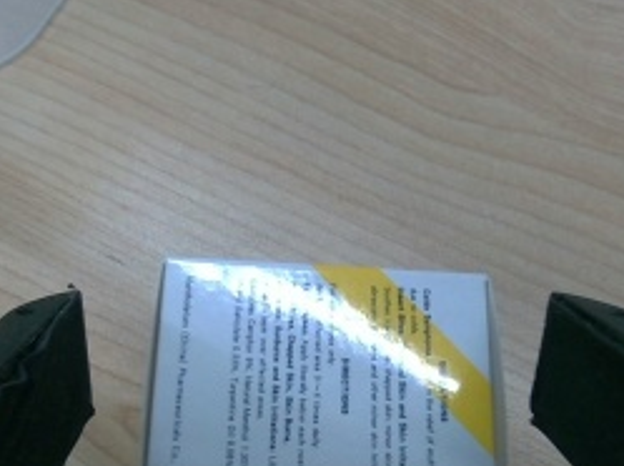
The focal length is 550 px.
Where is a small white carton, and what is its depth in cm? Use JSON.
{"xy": [324, 414], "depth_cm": 9.0}
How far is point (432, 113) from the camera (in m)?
0.159
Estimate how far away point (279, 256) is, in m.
0.146
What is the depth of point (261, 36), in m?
0.163
